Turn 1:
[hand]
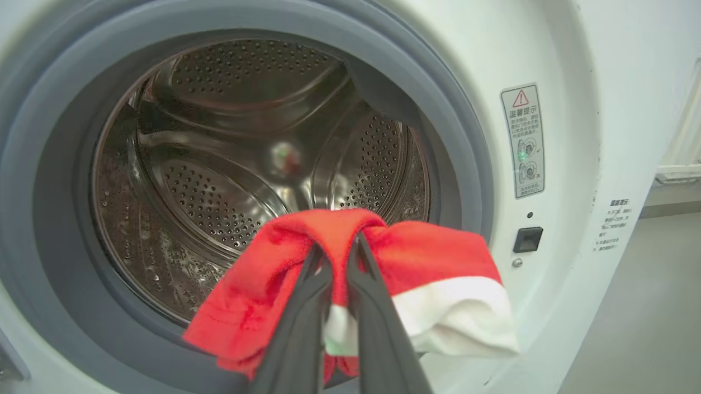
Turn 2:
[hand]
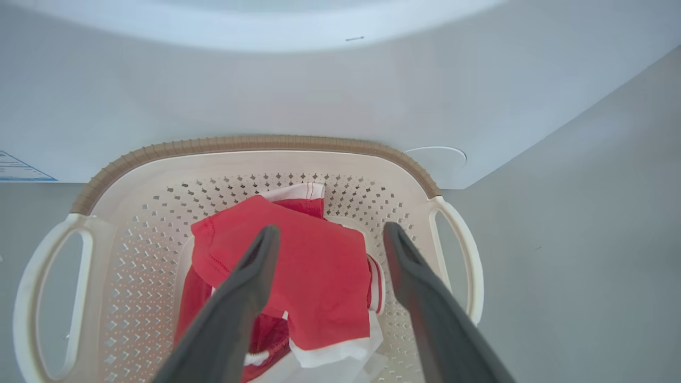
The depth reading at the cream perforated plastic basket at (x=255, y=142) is 21.9 centimetres.
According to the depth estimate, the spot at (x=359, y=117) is 20.7 centimetres from the camera.
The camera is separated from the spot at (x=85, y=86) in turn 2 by 15.4 centimetres.
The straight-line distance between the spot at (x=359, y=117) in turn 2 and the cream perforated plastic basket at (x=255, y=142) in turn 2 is 8.8 centimetres.
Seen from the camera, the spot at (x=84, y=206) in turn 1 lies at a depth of 18.7 centimetres.
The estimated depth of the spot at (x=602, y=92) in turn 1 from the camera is 16.0 centimetres.
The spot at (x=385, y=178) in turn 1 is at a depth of 51.3 centimetres.
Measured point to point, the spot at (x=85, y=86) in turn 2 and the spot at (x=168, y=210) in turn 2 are 12.7 centimetres apart.
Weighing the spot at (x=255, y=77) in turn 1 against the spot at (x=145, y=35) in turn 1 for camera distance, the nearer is the spot at (x=145, y=35) in turn 1.
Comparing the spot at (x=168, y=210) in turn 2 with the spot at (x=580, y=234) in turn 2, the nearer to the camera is the spot at (x=168, y=210) in turn 2.
